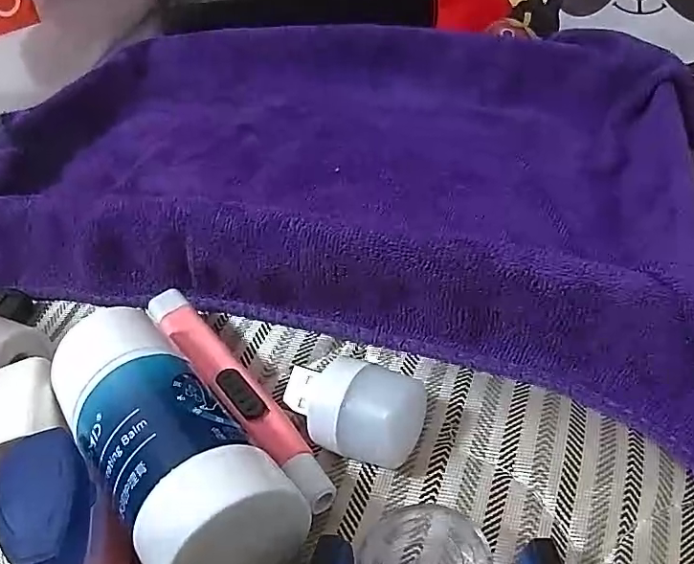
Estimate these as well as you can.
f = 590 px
From the camera's point of view, is pixel (290, 12) or pixel (330, 498) farther away?
Pixel (290, 12).
From the camera's point of view, is pixel (349, 531) or pixel (355, 333) farther away?
Pixel (355, 333).
From the camera's point of view, is pixel (93, 17) or pixel (477, 419) farther away?
Pixel (93, 17).
Where along the depth axis is pixel (524, 375), counting from the camera (centimeters)? Roughly is fine.
15 centimetres.
Based on this photo, what's the distance between pixel (349, 531) and pixel (524, 375) (centimeters)? Roughly is fine.
6 centimetres.
